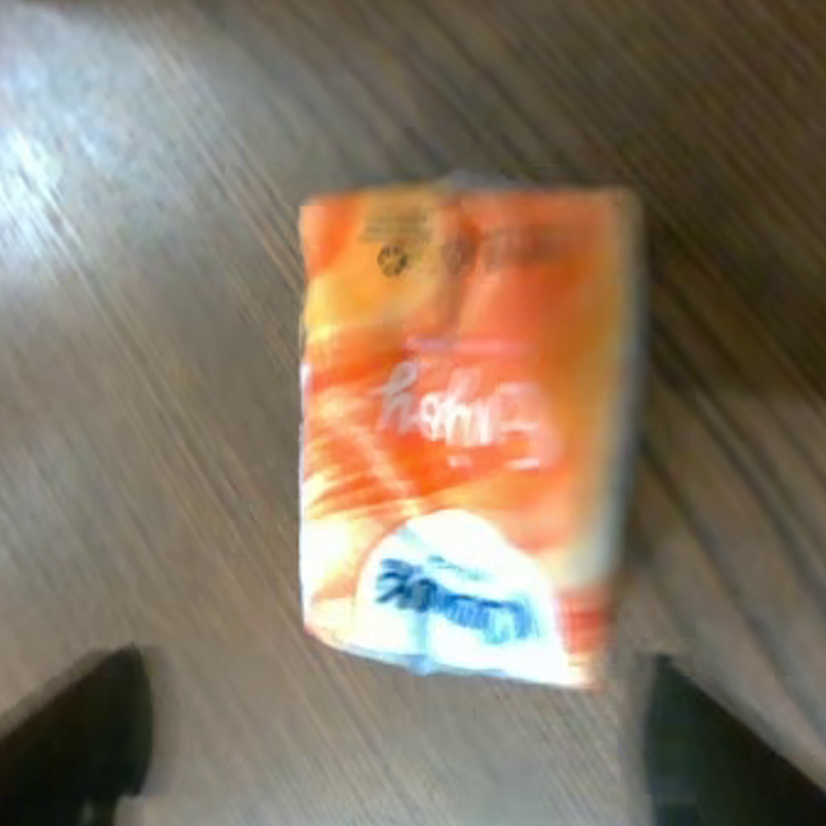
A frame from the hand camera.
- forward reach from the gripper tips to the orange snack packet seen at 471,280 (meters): 0.043
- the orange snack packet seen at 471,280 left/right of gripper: right
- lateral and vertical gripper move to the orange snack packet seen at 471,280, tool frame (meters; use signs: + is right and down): [0.014, -0.040]
